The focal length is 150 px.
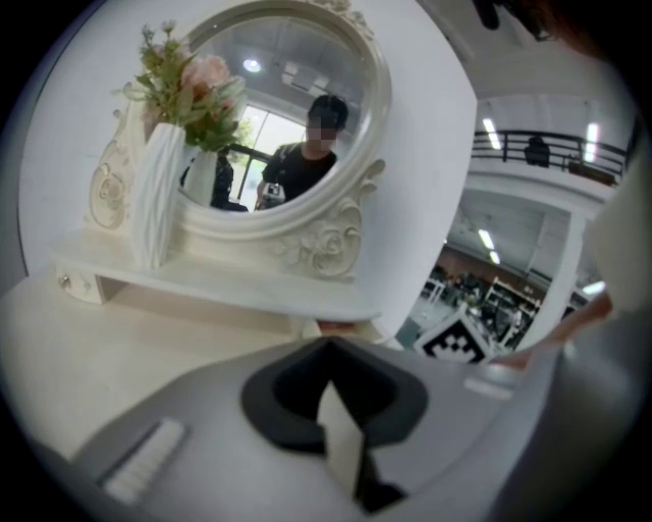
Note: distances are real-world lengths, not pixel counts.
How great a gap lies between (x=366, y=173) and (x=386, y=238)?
8.47 inches

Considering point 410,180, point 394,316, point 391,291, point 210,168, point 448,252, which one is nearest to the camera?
point 210,168

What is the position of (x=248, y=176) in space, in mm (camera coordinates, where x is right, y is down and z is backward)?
(-175, -188, -294)

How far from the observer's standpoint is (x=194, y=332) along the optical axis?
0.20 m

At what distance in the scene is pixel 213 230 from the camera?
0.24 meters

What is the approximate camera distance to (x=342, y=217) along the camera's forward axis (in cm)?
33.7

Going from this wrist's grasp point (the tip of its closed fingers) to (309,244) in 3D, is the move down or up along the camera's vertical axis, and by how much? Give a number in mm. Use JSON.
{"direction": "up", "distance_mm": 91}

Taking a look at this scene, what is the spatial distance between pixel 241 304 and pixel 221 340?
3.63 inches

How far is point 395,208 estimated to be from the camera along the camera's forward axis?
42.9cm

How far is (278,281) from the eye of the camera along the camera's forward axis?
30.3cm

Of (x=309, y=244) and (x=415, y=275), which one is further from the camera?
(x=415, y=275)

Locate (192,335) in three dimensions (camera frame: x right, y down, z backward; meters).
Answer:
(-0.225, 0.125, -0.193)

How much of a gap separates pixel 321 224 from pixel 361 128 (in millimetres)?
237

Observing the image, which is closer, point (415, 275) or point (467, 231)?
point (415, 275)

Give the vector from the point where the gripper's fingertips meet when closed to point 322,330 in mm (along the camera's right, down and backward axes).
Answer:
(-17, 91, -193)

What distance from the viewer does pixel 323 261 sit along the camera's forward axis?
358mm

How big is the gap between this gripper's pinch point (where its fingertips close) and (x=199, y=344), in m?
0.24

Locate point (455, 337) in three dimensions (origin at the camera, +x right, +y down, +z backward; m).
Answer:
(0.133, 0.079, -0.122)

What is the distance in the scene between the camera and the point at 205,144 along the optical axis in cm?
23.2

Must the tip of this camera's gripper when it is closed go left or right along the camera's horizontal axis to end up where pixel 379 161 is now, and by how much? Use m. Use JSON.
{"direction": "right", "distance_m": 0.110}

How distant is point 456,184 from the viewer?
50.9cm

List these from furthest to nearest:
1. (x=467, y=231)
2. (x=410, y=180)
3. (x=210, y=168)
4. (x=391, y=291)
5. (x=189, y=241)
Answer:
1. (x=467, y=231)
2. (x=391, y=291)
3. (x=410, y=180)
4. (x=210, y=168)
5. (x=189, y=241)

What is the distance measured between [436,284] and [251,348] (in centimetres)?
598.3

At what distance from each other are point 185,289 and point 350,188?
1.156 feet

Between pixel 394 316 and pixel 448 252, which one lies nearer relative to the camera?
pixel 394 316

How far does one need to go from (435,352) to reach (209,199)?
1.565 ft

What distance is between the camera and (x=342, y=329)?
33.3 cm
